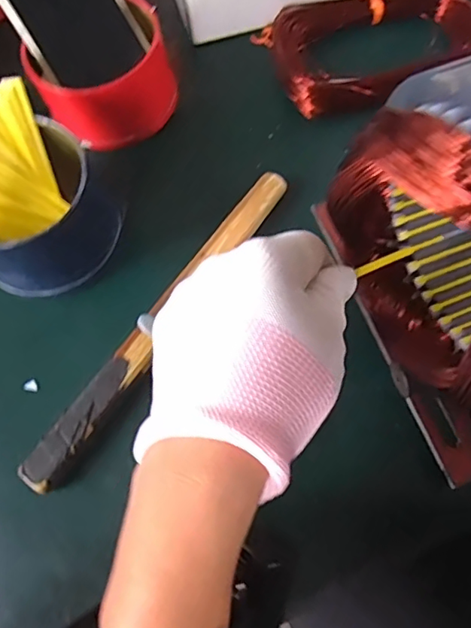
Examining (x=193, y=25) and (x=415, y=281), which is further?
(x=193, y=25)

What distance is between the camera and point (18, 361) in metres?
0.375

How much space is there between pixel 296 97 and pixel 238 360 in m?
0.289

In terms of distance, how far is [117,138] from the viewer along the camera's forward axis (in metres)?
0.409

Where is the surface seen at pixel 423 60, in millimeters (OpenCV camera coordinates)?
(160, -216, 426)

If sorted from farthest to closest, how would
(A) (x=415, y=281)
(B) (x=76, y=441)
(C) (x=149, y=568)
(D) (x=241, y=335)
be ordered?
(B) (x=76, y=441) > (A) (x=415, y=281) > (D) (x=241, y=335) > (C) (x=149, y=568)

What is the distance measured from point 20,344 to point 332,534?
0.964 ft

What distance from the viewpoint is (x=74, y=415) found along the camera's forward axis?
34.1cm

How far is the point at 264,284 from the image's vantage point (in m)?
0.216

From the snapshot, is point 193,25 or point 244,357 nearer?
point 244,357

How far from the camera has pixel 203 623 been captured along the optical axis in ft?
0.613

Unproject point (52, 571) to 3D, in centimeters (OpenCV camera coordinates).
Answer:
(-10.5, 14.8, 32.9)

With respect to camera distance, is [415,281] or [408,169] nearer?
[408,169]

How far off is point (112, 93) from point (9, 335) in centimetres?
18.7

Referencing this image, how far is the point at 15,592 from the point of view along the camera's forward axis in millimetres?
322

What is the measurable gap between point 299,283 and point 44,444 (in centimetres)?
19.8

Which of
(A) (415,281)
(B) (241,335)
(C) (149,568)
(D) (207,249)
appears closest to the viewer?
(C) (149,568)

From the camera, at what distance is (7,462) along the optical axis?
349 mm

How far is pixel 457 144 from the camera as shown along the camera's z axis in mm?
176

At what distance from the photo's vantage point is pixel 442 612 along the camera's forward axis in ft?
1.392

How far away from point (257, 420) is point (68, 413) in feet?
0.613

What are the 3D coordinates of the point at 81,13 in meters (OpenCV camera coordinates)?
(-0.116, -0.229, 0.394)

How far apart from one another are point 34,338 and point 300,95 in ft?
0.891
